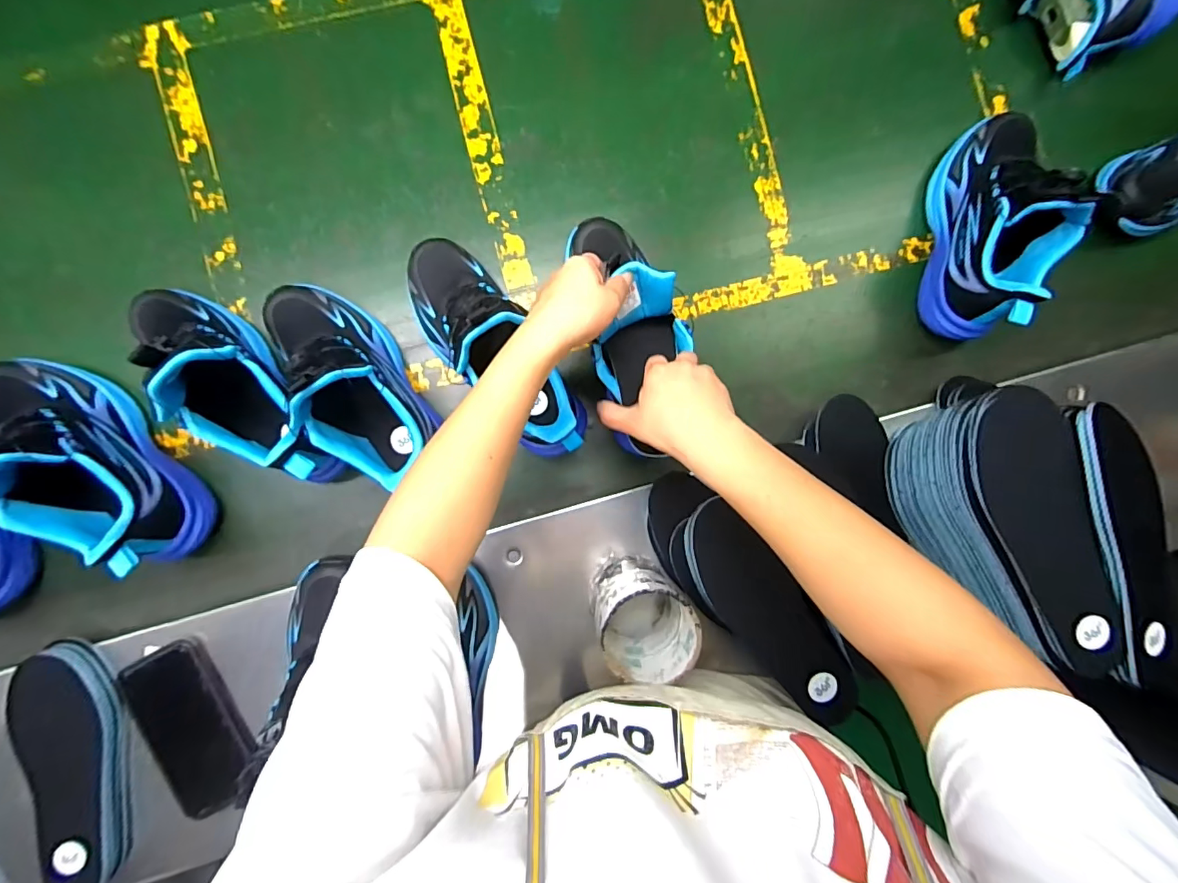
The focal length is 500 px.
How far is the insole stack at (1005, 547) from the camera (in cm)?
46.1
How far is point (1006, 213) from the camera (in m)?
0.483
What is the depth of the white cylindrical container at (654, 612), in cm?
46.8
